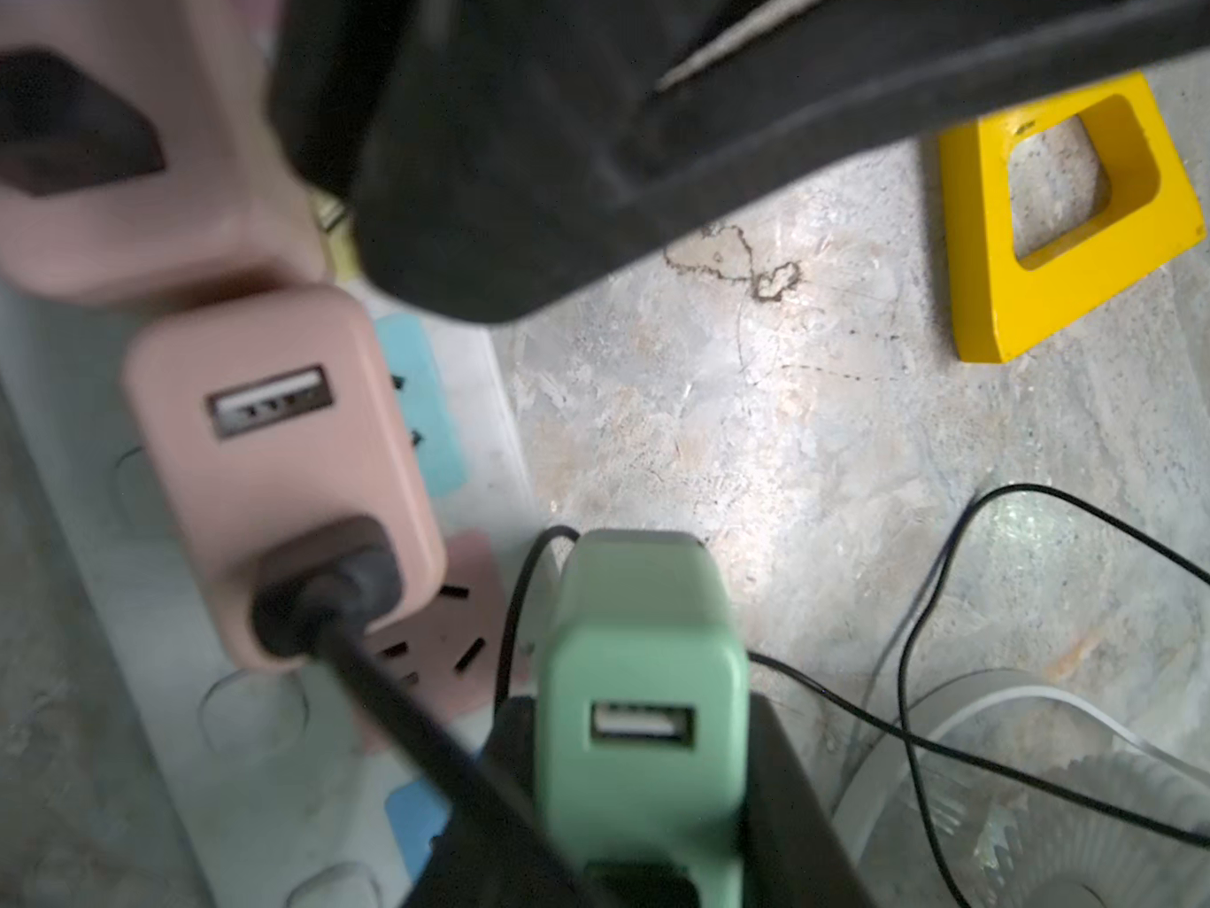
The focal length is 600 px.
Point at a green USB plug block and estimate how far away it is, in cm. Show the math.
Pixel: (642, 658)
Edge pixels: (536, 714), (748, 722)
Apparent size = √((748 - 536)² + (722 - 714)²) = 212 px
Real size ≈ 2.3 cm
Depth = focal length · real size / apparent size = 600 · 2.3 / 212 = 6.5 cm
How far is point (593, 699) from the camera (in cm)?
6.5
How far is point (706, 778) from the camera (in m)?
0.07
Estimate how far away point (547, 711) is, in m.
0.07
